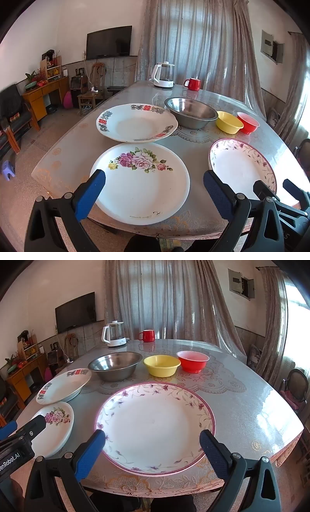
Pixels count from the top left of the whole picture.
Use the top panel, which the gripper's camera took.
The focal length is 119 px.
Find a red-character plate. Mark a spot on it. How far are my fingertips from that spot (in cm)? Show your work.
Where the fingertips would meet: at (154, 166), depth ≈ 13.1 cm
Red-character plate: at (136, 122), depth ≈ 32.8 cm
Ahead = object depth - fingertip depth = 32.8 - 13.1 = 19.7 cm
Right of the fingertips ≈ -4.8 cm
Down from the fingertips ≈ -7.1 cm
Total distance = √(ahead² + right² + down²) = √(19.7² + (-4.8)² + (-7.1)²) = 21.5 cm
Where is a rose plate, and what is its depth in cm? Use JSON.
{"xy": [140, 183], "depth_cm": 18.0}
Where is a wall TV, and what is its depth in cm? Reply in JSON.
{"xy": [109, 41], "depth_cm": 156.2}
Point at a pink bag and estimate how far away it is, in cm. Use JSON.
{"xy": [67, 99], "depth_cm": 200.3}
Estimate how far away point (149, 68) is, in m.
1.77
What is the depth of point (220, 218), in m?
0.13
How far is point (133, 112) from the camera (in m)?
0.35
